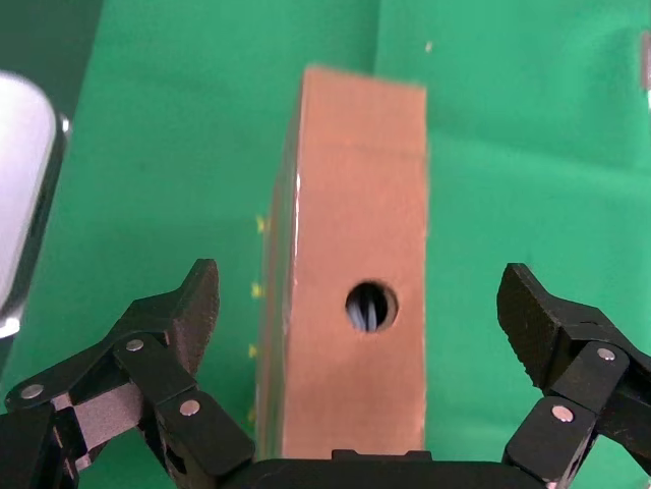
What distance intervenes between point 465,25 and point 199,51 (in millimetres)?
289

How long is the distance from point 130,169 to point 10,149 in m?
0.111

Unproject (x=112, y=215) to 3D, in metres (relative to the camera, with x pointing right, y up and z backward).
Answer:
(-0.194, 0.026, -0.406)

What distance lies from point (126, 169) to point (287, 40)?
206 mm

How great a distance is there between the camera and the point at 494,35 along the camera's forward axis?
1.613ft

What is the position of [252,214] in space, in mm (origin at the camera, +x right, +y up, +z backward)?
(-68, 28, -416)

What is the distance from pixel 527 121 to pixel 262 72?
0.935 ft

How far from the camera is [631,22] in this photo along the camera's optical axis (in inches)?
20.06

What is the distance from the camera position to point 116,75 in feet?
1.415

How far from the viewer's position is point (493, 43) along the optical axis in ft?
1.608

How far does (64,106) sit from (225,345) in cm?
28.3

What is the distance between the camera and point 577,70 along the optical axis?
0.492 meters

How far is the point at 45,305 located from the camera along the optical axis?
15.26 inches

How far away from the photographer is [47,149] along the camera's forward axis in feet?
1.366

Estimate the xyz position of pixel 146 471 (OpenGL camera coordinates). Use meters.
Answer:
(-0.144, -0.183, -0.357)

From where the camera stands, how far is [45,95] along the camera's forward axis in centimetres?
43.4

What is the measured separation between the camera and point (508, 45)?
0.491m

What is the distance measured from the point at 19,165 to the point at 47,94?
3.10 inches
